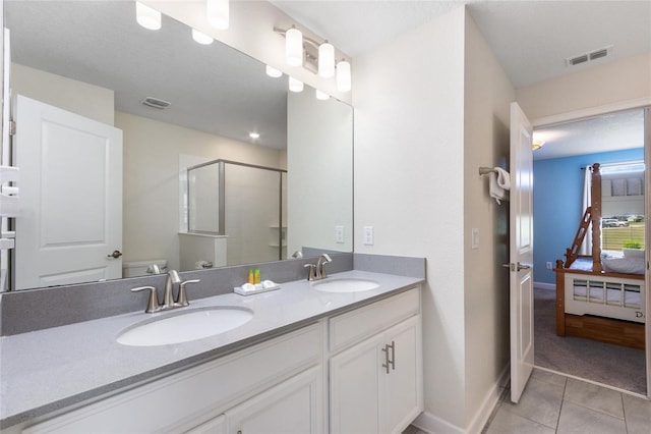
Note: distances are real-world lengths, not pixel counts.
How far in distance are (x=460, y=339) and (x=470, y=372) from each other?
22 centimetres

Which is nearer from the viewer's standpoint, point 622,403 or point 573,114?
point 622,403

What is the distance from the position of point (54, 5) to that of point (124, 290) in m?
0.99

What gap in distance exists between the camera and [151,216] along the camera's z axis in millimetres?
1215

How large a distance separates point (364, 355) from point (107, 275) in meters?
1.06

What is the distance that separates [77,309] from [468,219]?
5.66 feet

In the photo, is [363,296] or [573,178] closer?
[363,296]

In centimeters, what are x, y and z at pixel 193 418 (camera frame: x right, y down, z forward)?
(-34, 51, 77)

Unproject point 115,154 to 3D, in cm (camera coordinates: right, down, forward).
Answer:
(-78, -23, 112)

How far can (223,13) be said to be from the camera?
4.31 ft

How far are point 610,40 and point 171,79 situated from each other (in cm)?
258

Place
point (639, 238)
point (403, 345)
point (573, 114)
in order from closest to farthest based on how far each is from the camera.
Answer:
point (403, 345), point (573, 114), point (639, 238)

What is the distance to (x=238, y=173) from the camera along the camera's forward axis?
1500 mm

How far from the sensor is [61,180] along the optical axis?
3.24 ft

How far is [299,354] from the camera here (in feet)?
3.40

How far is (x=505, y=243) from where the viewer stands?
231 cm

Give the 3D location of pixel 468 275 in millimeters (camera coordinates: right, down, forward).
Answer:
(773, 316, 1622)

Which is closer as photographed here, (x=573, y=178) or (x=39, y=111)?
(x=39, y=111)

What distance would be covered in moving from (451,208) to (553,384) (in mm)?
1665

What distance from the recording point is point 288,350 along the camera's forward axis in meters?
1.00

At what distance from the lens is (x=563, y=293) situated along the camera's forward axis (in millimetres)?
3072

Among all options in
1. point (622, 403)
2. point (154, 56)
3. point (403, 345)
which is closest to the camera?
point (154, 56)

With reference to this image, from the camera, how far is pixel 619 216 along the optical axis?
4875mm
